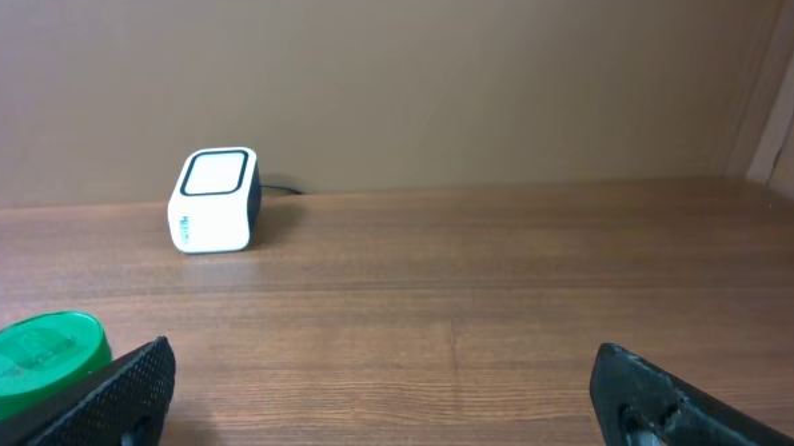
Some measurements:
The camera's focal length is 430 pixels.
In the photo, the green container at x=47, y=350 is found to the left of the gripper.
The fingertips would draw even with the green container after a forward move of 11.8 cm.
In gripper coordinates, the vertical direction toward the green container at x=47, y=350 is down.
